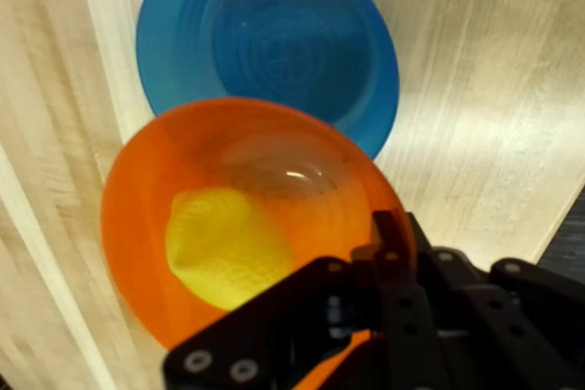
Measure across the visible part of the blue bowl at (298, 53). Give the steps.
Actual size ≈ 15.0 cm
Edge pixels: (141, 79), (398, 79)
Size in pixels = 398 - 141 = 257 px
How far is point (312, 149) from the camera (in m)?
0.18
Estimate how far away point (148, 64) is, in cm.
23.1
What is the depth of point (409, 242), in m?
0.14
